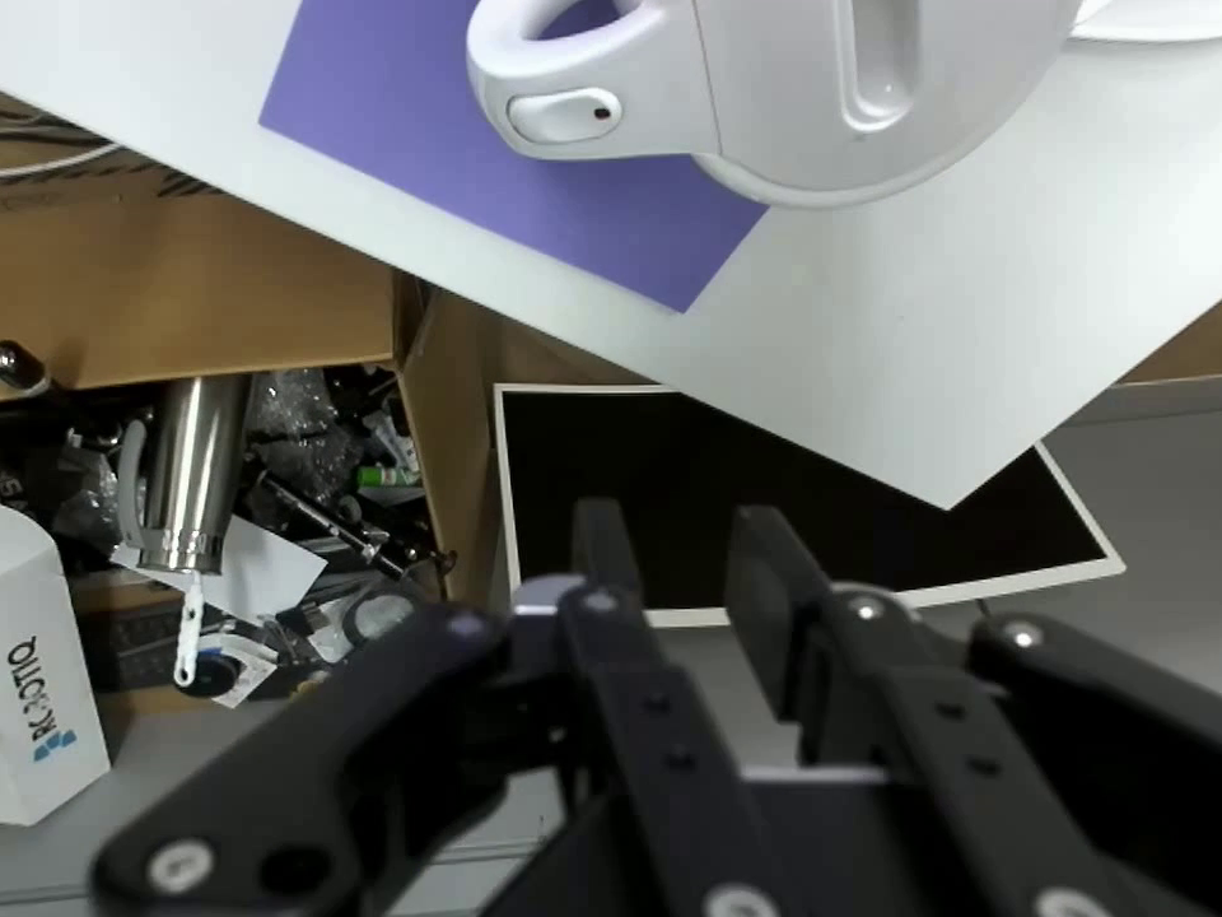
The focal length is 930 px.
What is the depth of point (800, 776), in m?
0.097
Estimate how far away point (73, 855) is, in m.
1.112
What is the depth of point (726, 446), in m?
1.337
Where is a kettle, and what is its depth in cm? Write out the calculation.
Location: (800, 94)
Edges: (479, 103), (1020, 103)
Span in pixels = 1020 - 479 = 541 px
Actual span ≈ 16.5 cm
Depth = focal length · actual span / span in pixels = 930 · 16.5 / 541 = 28.4 cm
